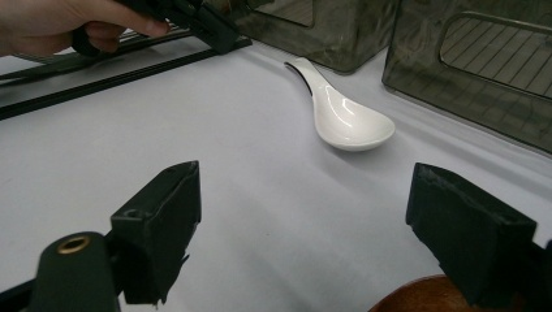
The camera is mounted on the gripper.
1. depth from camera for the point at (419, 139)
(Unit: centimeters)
17.5 centimeters
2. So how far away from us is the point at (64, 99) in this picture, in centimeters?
25.3 centimeters
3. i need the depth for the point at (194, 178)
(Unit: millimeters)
86 millimeters
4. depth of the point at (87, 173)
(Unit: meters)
0.189 meters
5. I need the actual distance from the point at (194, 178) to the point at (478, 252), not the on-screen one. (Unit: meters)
0.077 meters
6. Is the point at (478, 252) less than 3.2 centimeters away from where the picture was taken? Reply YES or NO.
NO
